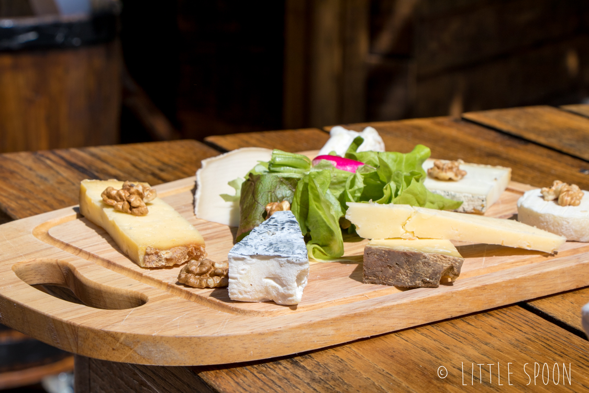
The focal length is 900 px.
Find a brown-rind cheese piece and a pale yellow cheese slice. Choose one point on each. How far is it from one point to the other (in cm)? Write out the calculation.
Brown-rind cheese piece: pixel (410, 262), depth ≈ 52.5 cm
Pale yellow cheese slice: pixel (446, 227), depth ≈ 55.7 cm
Difference in the image plane ≈ 3.3 cm
Depth difference = 55.7 − 52.5 = 3.2 cm
Total distance = √(difference in the image plane² + depth difference²) = √(3.3² + 3.2²) = 4.6 cm
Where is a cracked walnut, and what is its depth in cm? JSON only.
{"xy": [130, 198], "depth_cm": 59.8}
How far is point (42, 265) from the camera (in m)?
0.569
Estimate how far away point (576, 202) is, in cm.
60.7
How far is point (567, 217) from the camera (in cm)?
59.1
